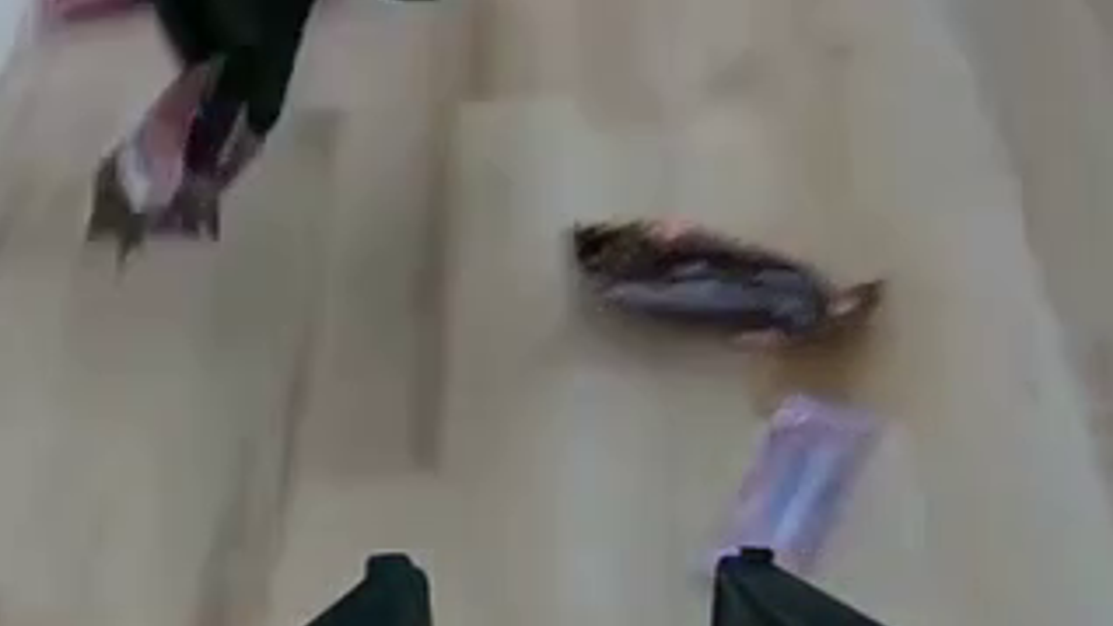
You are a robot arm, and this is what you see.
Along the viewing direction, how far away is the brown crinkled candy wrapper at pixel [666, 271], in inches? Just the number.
12.7
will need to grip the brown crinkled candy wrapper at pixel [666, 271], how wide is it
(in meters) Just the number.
0.026
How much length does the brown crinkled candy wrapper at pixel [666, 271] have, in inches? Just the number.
3.3
